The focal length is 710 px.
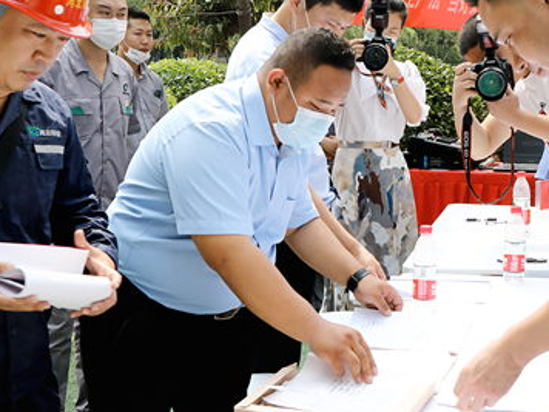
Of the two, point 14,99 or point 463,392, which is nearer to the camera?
point 463,392

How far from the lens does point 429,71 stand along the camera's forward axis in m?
7.53

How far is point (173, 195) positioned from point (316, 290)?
2374 millimetres

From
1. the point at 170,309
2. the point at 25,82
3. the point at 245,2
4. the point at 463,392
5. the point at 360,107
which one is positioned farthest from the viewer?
the point at 245,2

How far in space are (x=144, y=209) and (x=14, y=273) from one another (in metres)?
0.59

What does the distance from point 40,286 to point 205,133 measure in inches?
22.5

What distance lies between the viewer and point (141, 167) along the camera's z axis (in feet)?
6.73

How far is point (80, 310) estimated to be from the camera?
1.65 metres

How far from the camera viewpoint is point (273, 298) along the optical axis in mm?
1721

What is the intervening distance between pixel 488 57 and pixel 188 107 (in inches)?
49.7

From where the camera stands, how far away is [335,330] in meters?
1.69

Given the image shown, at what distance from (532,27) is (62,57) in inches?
102

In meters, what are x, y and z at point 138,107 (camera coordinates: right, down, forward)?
(-0.72, -0.53, 3.89)

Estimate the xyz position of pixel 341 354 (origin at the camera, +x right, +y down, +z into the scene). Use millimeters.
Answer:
(158, 343, 1680)

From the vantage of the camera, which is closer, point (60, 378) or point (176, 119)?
point (176, 119)

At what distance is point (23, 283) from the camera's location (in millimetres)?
1472

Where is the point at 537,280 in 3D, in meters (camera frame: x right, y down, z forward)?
(0.98, 0.28, 2.60)

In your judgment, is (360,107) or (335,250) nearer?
(335,250)

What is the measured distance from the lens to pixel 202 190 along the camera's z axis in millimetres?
1786

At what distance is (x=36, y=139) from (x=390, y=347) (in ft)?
3.49

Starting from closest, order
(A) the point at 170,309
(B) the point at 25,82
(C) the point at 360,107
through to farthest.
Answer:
(B) the point at 25,82 < (A) the point at 170,309 < (C) the point at 360,107

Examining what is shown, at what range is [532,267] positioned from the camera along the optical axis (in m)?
2.71

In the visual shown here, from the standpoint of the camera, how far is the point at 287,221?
2218mm
